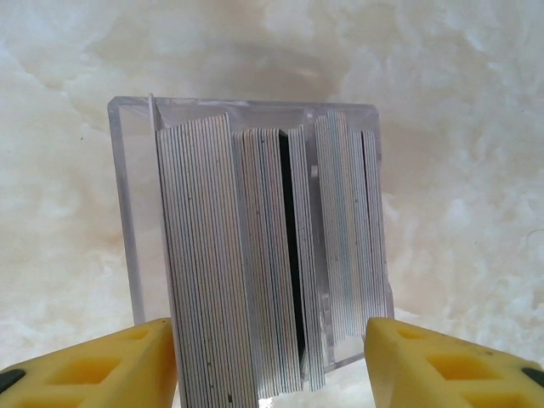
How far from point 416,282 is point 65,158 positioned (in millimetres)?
199

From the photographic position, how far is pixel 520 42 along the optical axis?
0.721 feet

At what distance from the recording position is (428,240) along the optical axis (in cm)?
20.3

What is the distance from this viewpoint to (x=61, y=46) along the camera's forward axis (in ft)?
0.48

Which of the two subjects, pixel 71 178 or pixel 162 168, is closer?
pixel 162 168

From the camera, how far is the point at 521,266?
224 millimetres

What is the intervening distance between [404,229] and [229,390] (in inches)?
5.86

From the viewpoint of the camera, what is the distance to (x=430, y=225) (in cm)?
20.3

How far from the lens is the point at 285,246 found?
0.305 feet

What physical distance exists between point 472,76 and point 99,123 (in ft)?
0.72

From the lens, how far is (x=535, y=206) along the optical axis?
0.743ft

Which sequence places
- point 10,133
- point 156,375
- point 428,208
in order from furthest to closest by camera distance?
point 428,208 > point 10,133 > point 156,375

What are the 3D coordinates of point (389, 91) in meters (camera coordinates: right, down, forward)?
(0.068, -0.067, 0.193)

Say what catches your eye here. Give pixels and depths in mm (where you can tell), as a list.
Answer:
- credit cards [272, 256]: 92 mm
- clear rack [128, 213]

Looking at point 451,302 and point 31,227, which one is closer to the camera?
point 31,227

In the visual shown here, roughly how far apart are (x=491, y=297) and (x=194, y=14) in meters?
0.24

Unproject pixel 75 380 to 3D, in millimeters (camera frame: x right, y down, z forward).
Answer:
(-41, 36, 69)

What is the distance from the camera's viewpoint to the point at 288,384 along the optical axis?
94 millimetres
